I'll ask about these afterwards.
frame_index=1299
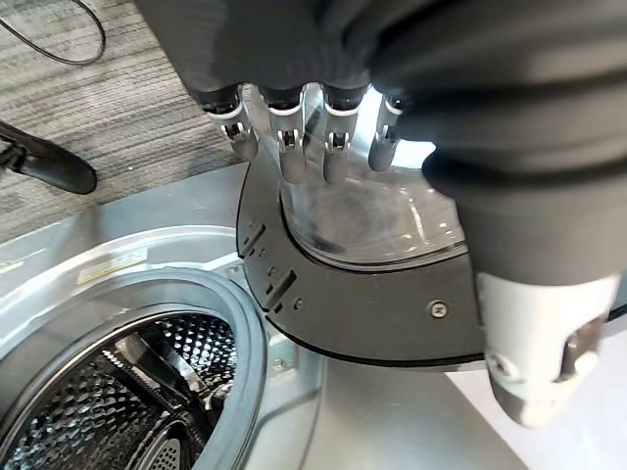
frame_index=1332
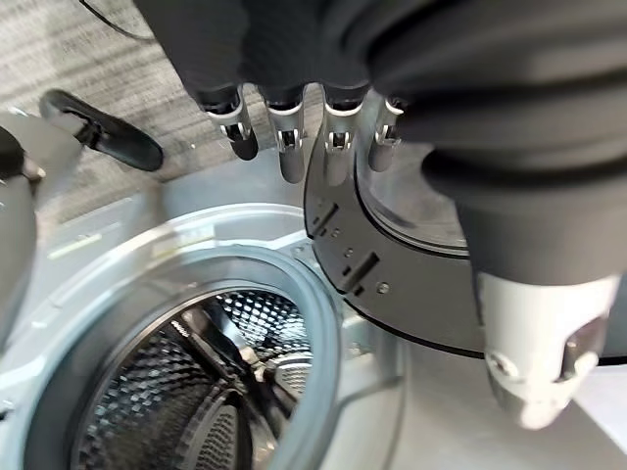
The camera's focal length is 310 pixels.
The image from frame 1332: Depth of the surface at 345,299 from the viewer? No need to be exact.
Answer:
10 inches
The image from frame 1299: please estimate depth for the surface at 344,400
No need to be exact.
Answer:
9 inches
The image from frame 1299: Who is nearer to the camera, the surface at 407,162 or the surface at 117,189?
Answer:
the surface at 407,162
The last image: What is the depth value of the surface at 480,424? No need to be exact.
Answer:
8 inches
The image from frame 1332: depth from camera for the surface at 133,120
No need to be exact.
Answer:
21 inches
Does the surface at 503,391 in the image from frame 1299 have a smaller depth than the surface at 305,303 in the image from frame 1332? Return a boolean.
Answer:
true
